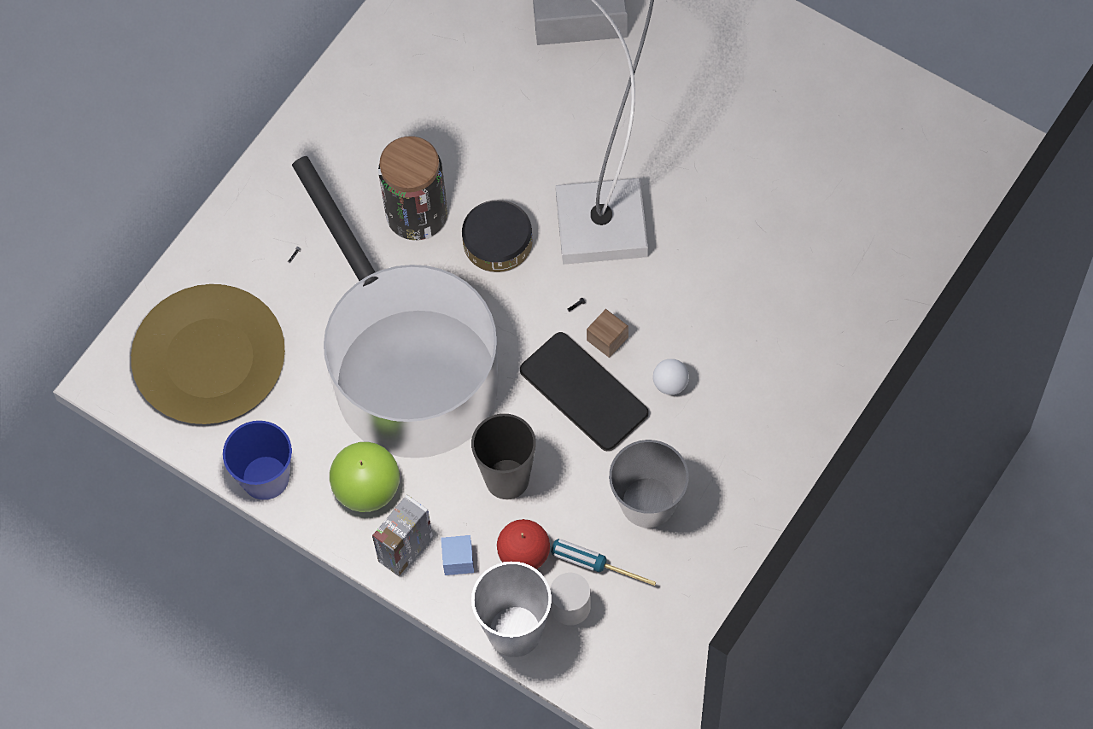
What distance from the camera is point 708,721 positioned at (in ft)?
8.63

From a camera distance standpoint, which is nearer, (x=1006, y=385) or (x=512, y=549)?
(x=512, y=549)

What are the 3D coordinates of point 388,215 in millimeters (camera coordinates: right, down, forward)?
(-191, -180, 3195)

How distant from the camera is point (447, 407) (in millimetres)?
3128

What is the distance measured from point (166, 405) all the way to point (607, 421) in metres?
0.52

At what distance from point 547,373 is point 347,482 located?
28.6cm

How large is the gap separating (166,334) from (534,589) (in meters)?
0.57

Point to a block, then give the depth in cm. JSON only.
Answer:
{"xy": [457, 555], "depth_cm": 301.9}

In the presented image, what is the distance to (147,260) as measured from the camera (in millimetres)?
4155

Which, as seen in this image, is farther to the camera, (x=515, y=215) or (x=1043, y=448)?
(x=1043, y=448)

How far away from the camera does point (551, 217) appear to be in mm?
3235

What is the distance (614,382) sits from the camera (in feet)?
10.27

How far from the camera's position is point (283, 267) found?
3216 mm

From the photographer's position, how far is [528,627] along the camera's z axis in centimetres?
301.2

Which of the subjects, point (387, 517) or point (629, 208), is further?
point (629, 208)

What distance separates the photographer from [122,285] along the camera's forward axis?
413.8cm

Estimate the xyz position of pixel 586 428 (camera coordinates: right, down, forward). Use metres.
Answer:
(0.047, 0.075, 3.108)

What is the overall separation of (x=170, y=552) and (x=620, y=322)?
109.5cm
